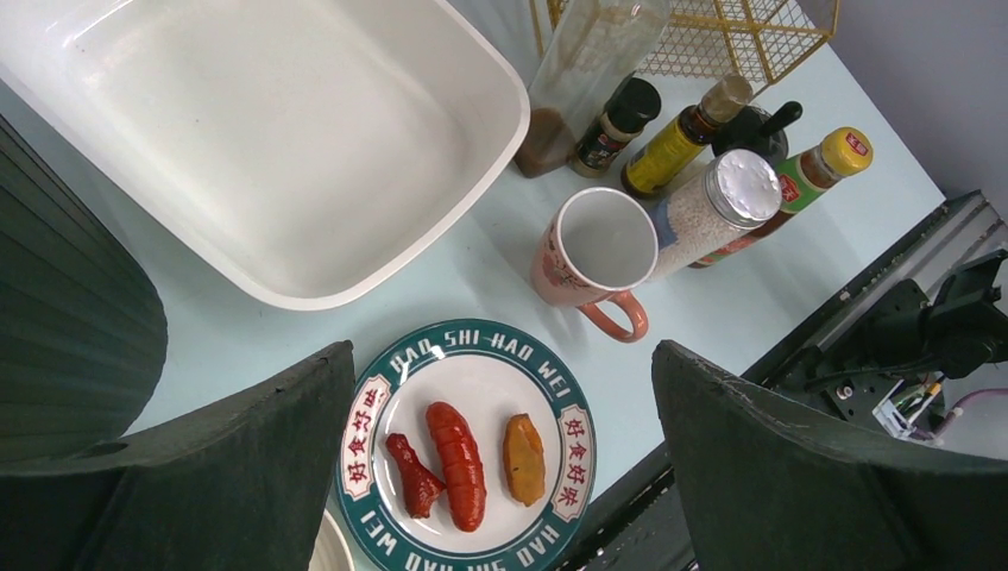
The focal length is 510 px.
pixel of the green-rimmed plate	column 476, row 337
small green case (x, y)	can't see any small green case
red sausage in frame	yes
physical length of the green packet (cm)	not in this picture
